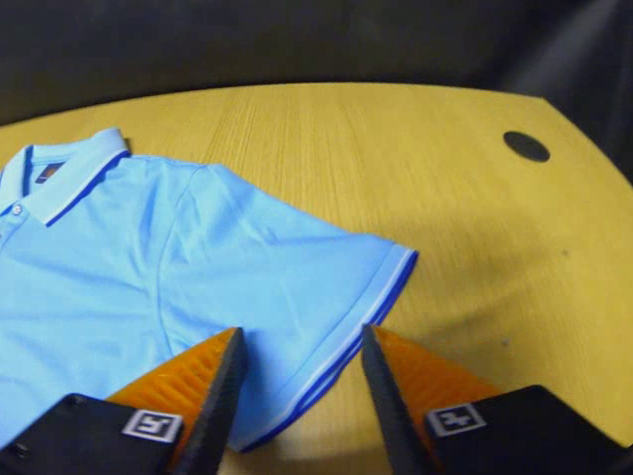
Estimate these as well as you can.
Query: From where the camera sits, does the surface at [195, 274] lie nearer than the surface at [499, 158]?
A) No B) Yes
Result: B
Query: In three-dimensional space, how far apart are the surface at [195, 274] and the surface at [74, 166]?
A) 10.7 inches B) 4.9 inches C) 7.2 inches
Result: C
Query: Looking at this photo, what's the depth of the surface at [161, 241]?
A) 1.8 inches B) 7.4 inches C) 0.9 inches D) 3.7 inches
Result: B
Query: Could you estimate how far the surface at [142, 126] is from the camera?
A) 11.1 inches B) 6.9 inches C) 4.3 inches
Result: A
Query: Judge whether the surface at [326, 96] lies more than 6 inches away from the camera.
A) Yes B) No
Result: A
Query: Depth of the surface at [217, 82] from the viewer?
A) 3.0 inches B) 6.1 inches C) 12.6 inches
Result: C
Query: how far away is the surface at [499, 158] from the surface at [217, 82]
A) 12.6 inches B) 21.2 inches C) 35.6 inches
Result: A
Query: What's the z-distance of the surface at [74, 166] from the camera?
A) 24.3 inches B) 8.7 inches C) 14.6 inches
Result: B
